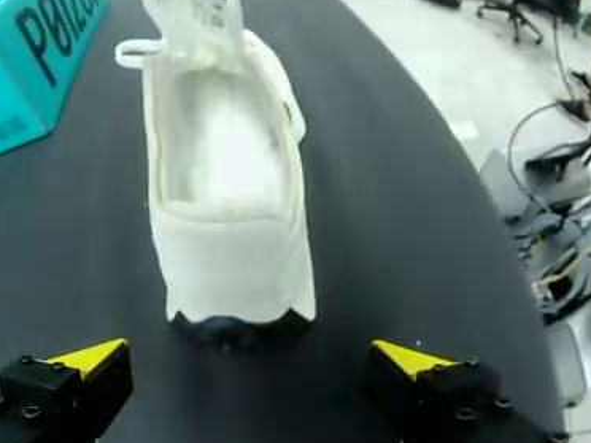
Query: what is distance of pixel (377, 192) to the camera
Tell me briefly.
Result: 9.9 inches, roughly.
Query: How far does pixel (424, 246) sit from pixel (377, 192)? Tell me briefly.
Result: Just about 2.2 inches.
Query: What depth would a depth sensor at the camera report for pixel (242, 410)? Answer in a sentence.
Result: The camera is 6.9 inches from pixel (242, 410).
Query: Pixel (64, 400) — depth? Tell me briefly.
Result: 2.2 inches or so.
Query: Give me the depth of pixel (382, 216). Tell me briefly.
Result: 9.5 inches from the camera.
Query: Next, the distance between pixel (351, 140) and pixel (242, 410). Tell me briefly.
Result: Around 8.7 inches.
Query: Kindly provide the distance between pixel (64, 400) and pixel (498, 67). Answer in a sentence.
Result: The distance is about 93.3 inches.
